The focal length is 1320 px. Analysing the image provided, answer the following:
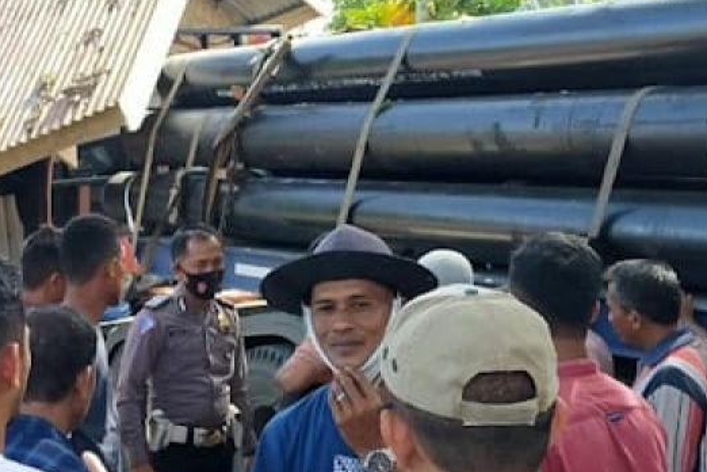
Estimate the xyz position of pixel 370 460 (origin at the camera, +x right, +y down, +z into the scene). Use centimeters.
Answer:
(3, 41, 242)

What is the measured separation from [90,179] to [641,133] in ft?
14.9

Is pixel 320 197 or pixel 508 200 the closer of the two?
pixel 508 200

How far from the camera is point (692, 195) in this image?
15.6 feet

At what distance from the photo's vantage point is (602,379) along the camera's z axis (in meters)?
2.89

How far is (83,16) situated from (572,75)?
447 centimetres

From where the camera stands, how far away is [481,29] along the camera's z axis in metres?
5.62

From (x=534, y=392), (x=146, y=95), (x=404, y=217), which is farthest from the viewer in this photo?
(x=146, y=95)

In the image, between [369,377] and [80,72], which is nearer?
[369,377]

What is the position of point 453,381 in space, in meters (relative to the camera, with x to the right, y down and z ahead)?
(0.11, 0.17, 1.51)

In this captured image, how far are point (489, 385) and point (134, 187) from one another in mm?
6681

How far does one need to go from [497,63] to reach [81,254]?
2112 millimetres

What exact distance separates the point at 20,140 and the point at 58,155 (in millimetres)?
267

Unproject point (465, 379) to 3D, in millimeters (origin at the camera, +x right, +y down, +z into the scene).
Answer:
(127, 163, 1507)

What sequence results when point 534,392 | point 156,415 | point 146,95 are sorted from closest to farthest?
point 534,392, point 156,415, point 146,95

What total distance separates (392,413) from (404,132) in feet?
14.4

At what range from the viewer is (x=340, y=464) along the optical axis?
2.47 m

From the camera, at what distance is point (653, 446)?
282cm

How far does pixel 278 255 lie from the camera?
6530 millimetres

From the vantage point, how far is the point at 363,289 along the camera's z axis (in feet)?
10.0

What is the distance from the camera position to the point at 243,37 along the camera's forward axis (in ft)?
30.9

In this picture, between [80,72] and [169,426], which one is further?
[80,72]

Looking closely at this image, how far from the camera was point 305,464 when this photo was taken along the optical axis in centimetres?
250
